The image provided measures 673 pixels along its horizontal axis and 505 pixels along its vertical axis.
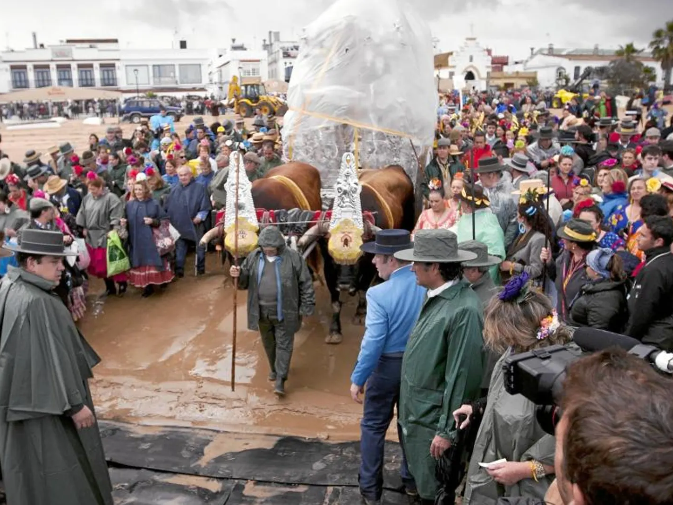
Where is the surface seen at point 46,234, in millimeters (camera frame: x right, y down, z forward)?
(-1762, -112, 3707)

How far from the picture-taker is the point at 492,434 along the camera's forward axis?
2619 mm

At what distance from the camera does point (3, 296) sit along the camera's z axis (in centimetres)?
365

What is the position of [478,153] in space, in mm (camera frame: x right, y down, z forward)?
(2494, -1744, 10408)

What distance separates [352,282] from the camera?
644cm

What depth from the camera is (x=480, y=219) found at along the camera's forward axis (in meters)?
5.78

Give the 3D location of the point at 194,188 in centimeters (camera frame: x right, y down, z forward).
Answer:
(-201, -91, 854)

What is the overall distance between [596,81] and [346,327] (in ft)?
115

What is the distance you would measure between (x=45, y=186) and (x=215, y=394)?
497cm

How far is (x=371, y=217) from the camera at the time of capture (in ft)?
22.1

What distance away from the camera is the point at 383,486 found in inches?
163

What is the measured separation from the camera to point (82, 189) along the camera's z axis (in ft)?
33.1

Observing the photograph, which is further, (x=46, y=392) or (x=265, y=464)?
(x=265, y=464)

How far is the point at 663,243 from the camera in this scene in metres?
3.83

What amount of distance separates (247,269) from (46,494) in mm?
2626

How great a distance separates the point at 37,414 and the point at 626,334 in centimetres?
363

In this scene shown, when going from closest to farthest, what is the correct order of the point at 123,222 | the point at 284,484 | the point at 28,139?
the point at 284,484 → the point at 123,222 → the point at 28,139

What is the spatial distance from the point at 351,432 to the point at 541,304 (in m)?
2.76

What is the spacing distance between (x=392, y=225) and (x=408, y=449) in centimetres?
396

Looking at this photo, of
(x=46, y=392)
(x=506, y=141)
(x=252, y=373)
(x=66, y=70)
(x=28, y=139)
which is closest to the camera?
(x=46, y=392)

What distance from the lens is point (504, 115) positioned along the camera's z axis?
1817 centimetres

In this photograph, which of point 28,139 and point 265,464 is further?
point 28,139
